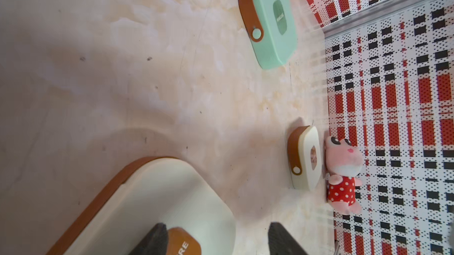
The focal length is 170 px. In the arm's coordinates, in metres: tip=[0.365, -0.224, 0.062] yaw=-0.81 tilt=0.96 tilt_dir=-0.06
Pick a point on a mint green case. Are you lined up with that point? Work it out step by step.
Mint green case: at (270, 46)
Where the gripper would land, going straight down: (190, 221)
Gap right in the picture ≈ 0.120 m
Gap up in the picture ≈ 0.174 m
Picture right, in the arm's axes = (cos(yaw), sin(yaw)) = (cos(-0.81), sin(-0.81)) = (0.689, -0.724)
Picture up, in the arm's axes = (-sin(yaw), cos(yaw)) = (0.724, 0.689)
Move = gap right × picture right + gap up × picture up = 0.120 × (0.689, -0.724) + 0.174 × (0.724, 0.689) = (0.209, 0.033) m
Goal = tip + move = (0.365, -0.224) + (0.209, 0.033) = (0.574, -0.191) m
Distance to move = √(0.209² + 0.033²) = 0.212 m
Lined up (within 0.02 m)? 0.212 ≥ 0.02, so no
